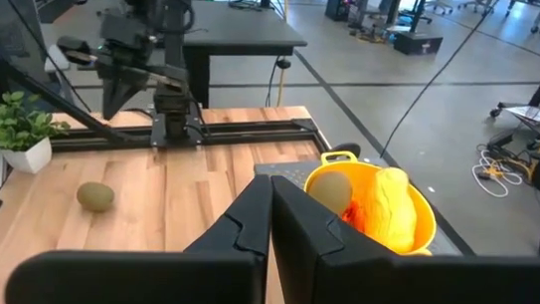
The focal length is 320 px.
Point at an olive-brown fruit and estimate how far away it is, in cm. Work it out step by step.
Pixel: (94, 194)
Edge pixels: (77, 197), (113, 197)
Apparent span = 113 - 77 = 36 px
Real span: about 6.6 cm
Depth = focal length * real span / apparent span = 320 * 6.6 / 36 = 58.7 cm
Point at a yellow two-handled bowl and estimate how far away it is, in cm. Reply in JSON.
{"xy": [360, 170], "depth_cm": 44.7}
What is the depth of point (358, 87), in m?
3.271
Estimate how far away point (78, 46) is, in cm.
44.8
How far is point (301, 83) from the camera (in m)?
3.280
